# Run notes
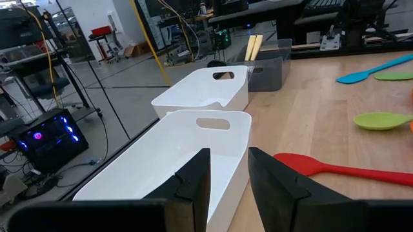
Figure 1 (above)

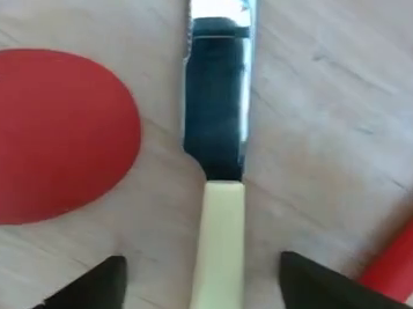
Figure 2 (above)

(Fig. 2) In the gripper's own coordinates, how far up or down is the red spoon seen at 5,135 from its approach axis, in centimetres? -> 4.1 cm up relative to the gripper axis.
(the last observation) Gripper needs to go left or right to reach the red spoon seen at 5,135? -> Left, as far as I can tell.
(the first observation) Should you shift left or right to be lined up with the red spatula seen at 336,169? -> My answer: right.
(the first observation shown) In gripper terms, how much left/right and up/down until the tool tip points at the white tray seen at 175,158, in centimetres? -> Move 6.4 cm to the left and 11.8 cm down to align with the white tray seen at 175,158.
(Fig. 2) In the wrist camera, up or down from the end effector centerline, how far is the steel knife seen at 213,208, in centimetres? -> Offset is 2.3 cm up.
